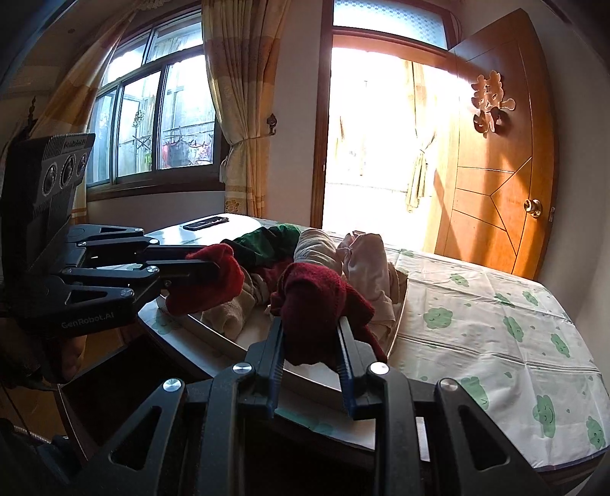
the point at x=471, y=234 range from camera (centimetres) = 94.1
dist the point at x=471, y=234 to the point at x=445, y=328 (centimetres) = 92.5
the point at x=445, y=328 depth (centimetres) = 28.4
